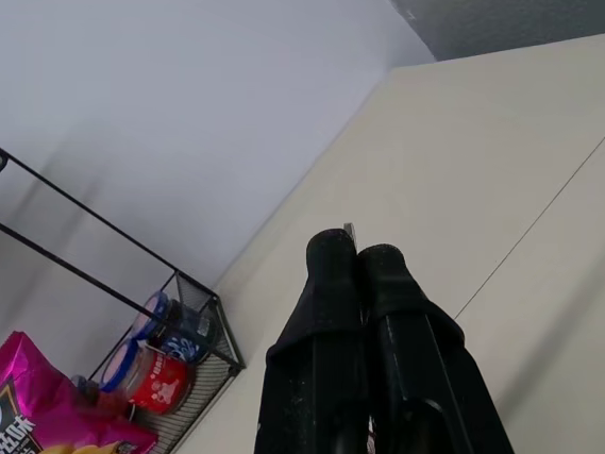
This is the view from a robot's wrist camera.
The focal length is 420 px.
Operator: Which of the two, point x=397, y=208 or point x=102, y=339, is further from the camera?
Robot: point x=102, y=339
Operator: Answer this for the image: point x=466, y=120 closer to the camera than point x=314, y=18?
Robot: yes
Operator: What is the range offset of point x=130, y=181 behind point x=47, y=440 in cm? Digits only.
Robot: 14.8
